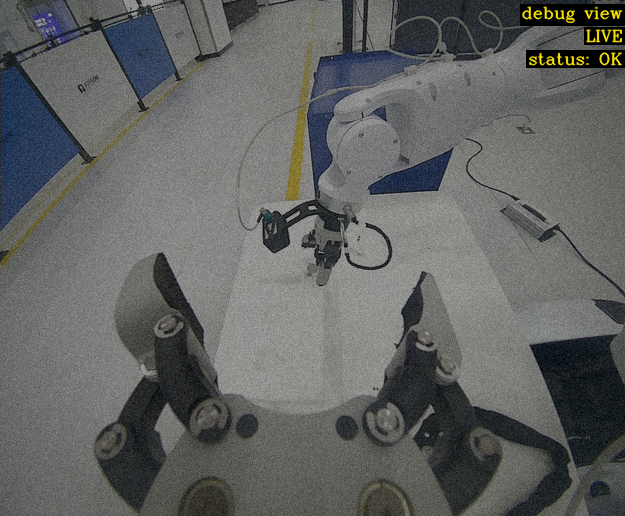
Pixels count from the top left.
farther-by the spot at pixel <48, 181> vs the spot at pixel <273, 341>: 1.76 metres
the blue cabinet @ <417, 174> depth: 0.71 metres
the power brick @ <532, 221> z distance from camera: 1.24 metres
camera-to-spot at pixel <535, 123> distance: 1.93 metres
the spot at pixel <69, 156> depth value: 2.40 metres
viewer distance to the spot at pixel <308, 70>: 3.40 metres
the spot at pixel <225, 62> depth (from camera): 4.59 metres
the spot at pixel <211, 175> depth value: 2.03 metres
